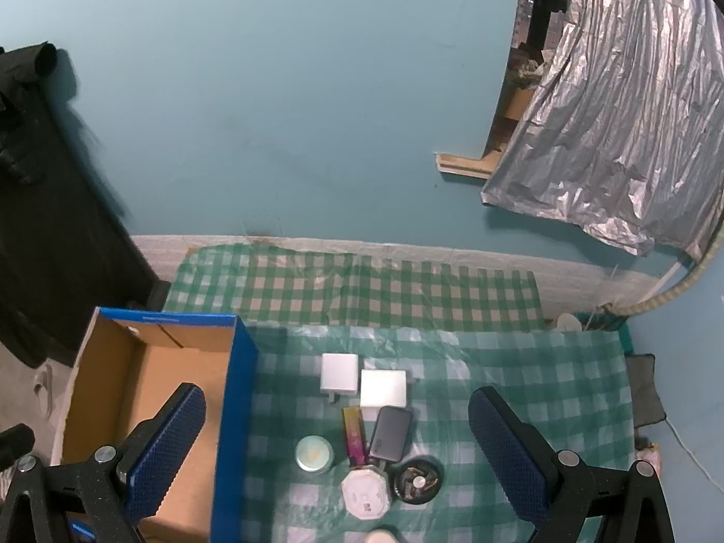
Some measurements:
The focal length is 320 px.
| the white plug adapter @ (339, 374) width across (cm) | 5.0 |
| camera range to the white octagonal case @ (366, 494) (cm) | 31.5 |
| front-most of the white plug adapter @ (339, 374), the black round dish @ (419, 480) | black round dish |
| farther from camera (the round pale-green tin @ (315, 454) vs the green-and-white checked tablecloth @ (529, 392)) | green-and-white checked tablecloth |
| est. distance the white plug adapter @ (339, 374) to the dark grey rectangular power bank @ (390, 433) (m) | 0.102 |
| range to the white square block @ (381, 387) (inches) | 15.5 |
